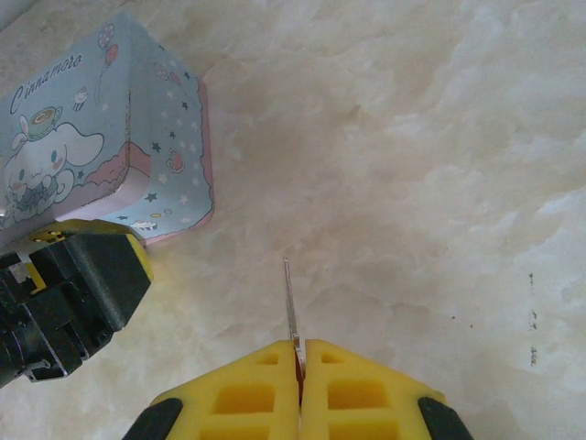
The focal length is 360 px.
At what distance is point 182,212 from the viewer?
0.752 feet

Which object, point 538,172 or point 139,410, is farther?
point 139,410

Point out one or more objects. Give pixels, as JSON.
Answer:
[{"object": "key", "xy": [290, 302]}]

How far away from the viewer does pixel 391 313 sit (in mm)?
180

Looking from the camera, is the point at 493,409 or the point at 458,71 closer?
the point at 493,409

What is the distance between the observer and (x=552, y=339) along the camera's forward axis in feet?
0.485

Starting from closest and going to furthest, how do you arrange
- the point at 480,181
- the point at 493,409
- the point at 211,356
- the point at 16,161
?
the point at 493,409
the point at 480,181
the point at 211,356
the point at 16,161

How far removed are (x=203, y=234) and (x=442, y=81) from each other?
17.5cm

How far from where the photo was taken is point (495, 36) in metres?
0.189

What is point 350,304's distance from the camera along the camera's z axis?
19.0 centimetres

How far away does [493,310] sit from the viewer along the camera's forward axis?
16.0cm

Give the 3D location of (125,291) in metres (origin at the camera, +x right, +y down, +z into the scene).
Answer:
(-0.094, 0.038, 0.202)

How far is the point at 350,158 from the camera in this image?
212 millimetres

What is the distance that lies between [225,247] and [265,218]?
3.4cm

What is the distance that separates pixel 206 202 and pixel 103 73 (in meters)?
0.099

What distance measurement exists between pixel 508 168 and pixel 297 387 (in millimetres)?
157

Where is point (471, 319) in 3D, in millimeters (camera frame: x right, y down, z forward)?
(81, 44, 163)

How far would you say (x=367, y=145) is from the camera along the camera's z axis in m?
0.208
